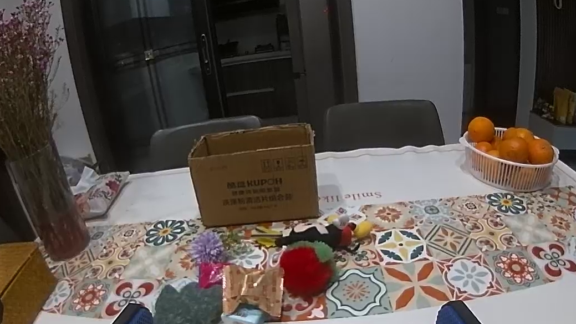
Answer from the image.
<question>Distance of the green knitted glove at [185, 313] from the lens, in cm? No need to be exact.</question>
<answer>Approx. 42 centimeters.</answer>
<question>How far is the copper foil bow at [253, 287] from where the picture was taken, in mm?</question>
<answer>Approx. 430 millimeters.</answer>
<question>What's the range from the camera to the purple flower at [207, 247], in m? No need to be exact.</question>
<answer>Approx. 0.54 meters.</answer>
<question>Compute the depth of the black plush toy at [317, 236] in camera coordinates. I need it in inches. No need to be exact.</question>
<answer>Approx. 21 inches.</answer>
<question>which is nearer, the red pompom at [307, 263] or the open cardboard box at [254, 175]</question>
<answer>The red pompom.</answer>
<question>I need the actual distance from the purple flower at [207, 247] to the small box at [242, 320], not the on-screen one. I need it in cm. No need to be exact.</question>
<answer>Approx. 16 centimeters.</answer>
